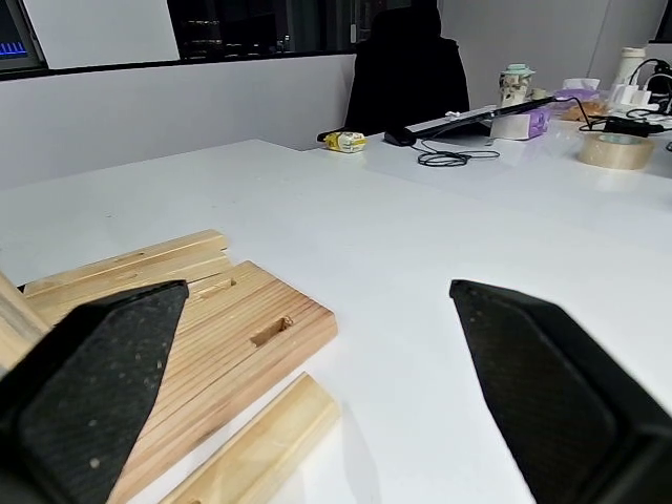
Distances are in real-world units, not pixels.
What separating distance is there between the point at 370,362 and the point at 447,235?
235mm

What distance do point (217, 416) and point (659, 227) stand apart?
554 mm

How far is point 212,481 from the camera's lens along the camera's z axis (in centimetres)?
17.0

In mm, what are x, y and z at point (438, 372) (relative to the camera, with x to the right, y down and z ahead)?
(83, 76, 237)

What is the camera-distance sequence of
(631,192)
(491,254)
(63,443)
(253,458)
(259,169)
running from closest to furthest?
(63,443)
(253,458)
(491,254)
(631,192)
(259,169)

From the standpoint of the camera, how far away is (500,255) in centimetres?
36.6

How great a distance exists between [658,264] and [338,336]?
0.355 metres

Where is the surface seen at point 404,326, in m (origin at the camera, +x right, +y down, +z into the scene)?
(0.068, 0.049, 0.279)

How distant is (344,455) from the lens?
0.632ft

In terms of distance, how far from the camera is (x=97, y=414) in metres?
0.061

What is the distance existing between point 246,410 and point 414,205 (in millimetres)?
392

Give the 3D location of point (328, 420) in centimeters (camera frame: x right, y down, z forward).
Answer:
(0.1, 9.7, 20.7)

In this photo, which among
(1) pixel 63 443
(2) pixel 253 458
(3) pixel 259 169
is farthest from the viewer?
(3) pixel 259 169

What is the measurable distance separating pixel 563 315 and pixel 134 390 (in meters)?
0.094

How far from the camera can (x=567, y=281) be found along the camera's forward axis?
318mm

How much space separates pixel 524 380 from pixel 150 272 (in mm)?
363

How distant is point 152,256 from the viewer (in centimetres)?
37.1

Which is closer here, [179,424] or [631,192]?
[179,424]

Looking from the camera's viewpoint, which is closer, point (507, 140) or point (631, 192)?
point (631, 192)

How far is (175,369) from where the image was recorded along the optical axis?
0.229 m

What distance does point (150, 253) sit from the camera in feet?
1.239

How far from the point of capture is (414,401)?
218mm

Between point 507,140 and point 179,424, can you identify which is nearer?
point 179,424
